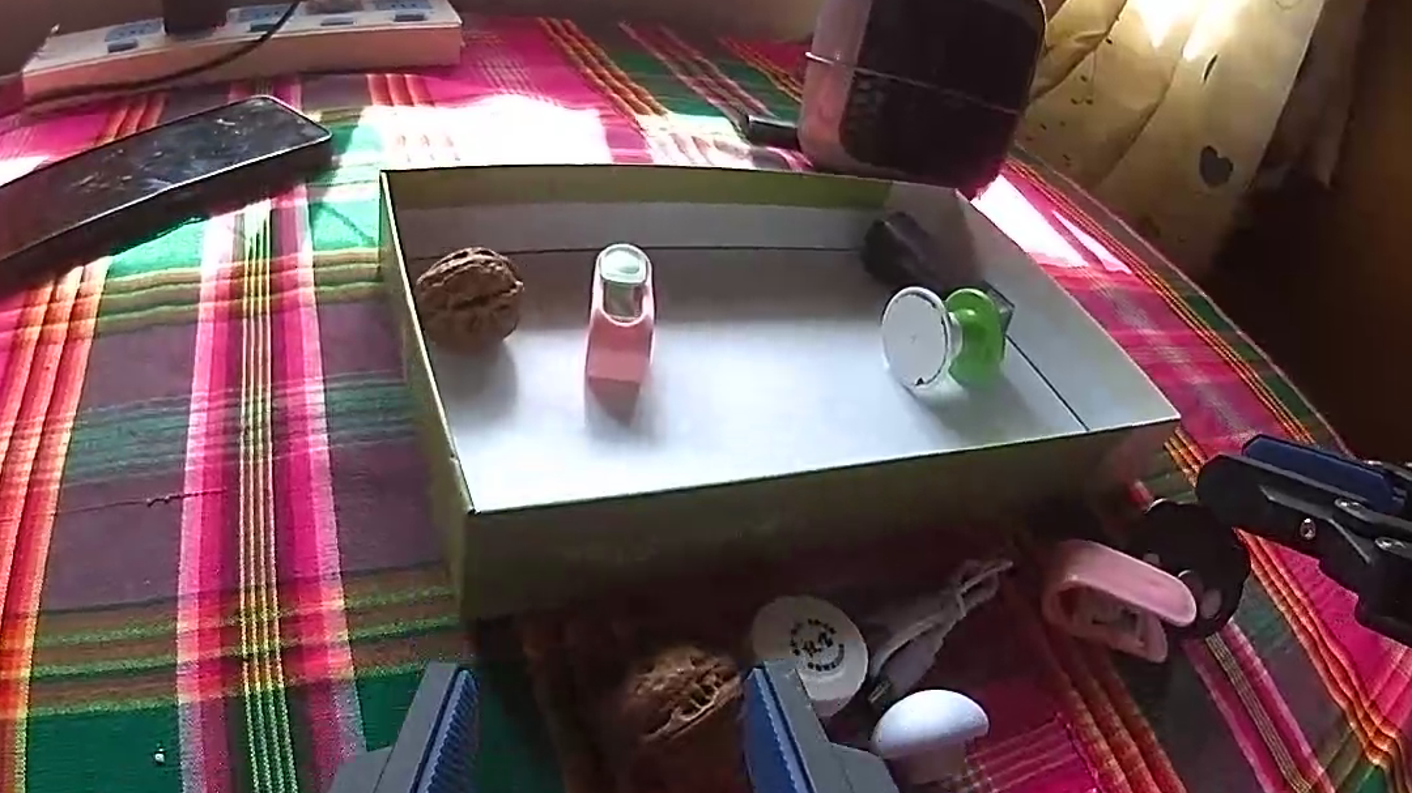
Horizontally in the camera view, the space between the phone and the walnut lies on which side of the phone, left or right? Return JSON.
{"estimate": "right"}
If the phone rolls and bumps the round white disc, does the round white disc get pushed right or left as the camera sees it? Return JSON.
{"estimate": "right"}
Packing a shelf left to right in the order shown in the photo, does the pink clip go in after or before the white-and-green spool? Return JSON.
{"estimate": "before"}
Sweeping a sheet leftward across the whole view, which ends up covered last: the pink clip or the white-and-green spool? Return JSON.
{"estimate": "the pink clip"}
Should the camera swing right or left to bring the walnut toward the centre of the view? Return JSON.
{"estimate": "left"}
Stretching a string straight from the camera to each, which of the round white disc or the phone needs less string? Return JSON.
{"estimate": "the round white disc"}
